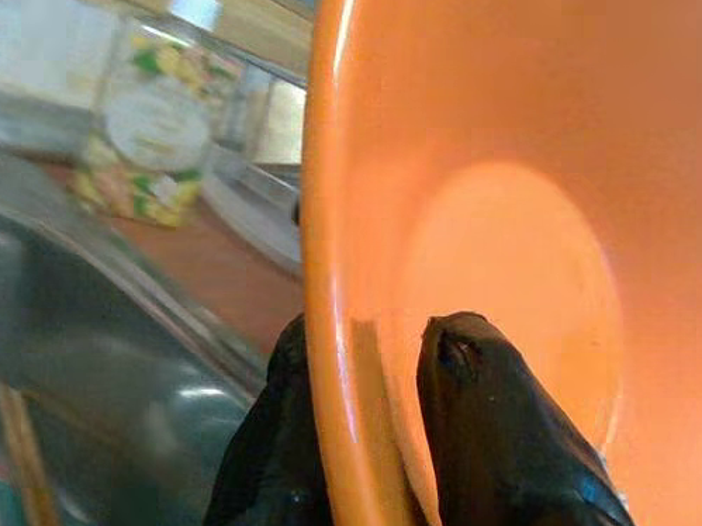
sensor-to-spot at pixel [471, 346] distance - 0.079 metres
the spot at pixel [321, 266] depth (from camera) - 0.063 metres
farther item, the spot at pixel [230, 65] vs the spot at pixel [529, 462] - The spot at pixel [230, 65]
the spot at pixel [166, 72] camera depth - 0.347 metres
